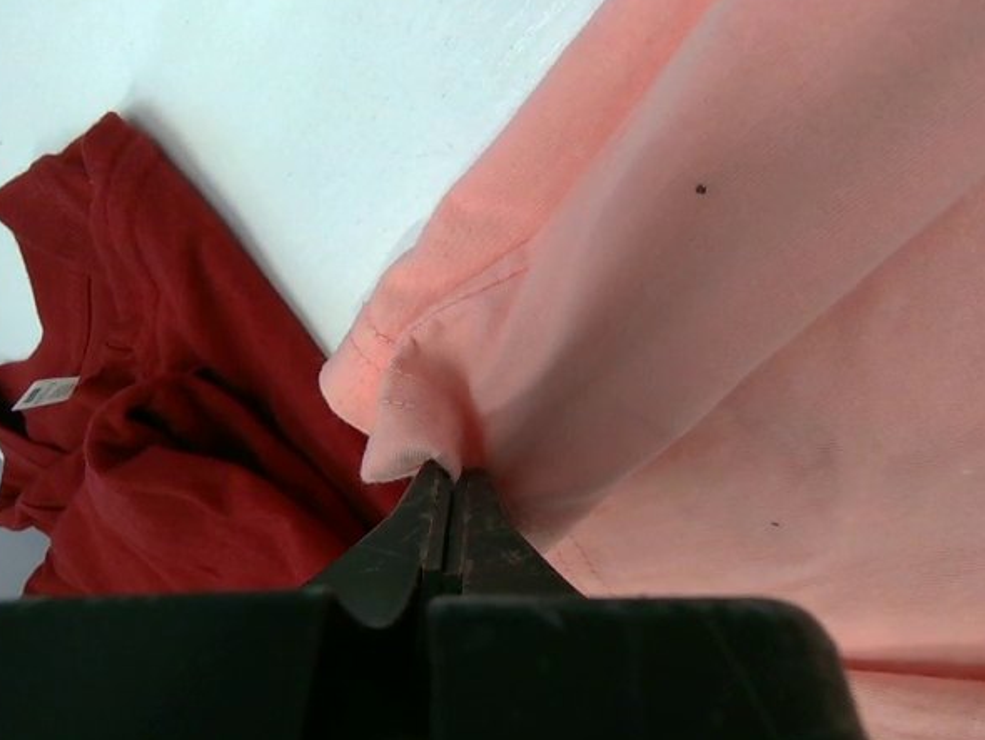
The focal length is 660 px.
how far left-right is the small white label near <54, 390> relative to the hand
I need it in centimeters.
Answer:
16.7 to the left
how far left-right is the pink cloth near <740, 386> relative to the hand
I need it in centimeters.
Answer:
5.2 to the right
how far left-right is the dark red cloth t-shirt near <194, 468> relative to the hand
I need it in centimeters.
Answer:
7.7 to the left
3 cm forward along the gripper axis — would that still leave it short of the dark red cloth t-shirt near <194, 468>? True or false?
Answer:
false
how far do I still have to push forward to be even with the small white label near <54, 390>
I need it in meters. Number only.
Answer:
0.084
